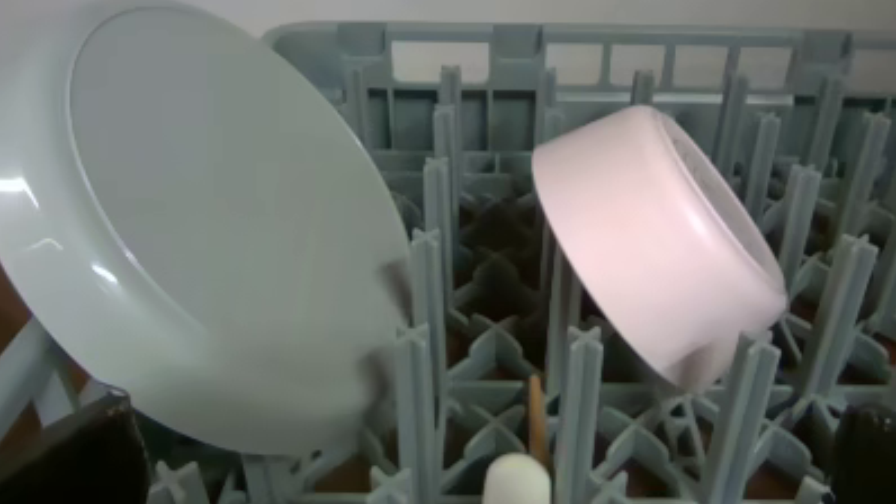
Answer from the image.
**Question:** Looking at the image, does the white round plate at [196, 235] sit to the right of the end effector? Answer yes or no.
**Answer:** no

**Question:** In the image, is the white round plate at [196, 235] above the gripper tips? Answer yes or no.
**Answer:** yes

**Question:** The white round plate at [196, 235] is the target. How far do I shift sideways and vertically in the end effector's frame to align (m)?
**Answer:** 0.088 left and 0.038 down

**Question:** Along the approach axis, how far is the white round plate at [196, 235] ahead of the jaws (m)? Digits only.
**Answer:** 0.119

